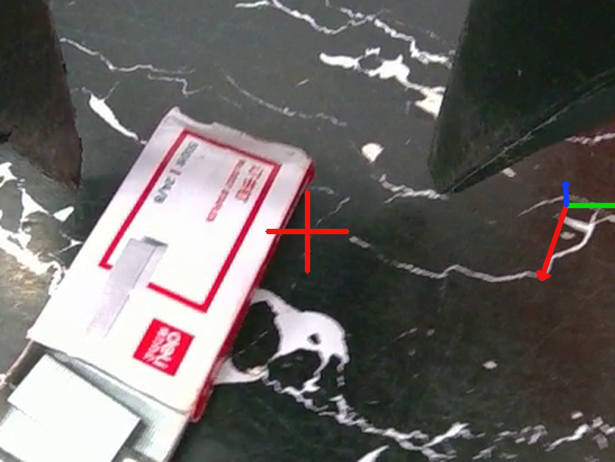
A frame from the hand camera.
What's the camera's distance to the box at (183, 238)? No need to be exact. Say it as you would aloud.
Fourteen centimetres
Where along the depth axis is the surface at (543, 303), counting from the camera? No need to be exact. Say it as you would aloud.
Sixteen centimetres
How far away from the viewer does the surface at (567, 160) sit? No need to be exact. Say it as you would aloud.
Eighteen centimetres
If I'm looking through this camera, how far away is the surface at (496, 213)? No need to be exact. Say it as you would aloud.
Seventeen centimetres
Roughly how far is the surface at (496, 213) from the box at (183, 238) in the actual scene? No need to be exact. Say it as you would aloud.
Eight centimetres
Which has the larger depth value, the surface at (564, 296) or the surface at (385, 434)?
The surface at (564, 296)
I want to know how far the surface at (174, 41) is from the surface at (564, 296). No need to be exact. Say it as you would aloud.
Thirteen centimetres
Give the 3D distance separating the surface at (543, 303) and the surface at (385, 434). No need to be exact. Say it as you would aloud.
Five centimetres
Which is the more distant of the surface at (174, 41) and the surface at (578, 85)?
The surface at (174, 41)
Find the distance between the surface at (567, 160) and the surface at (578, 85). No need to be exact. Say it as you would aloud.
Ten centimetres
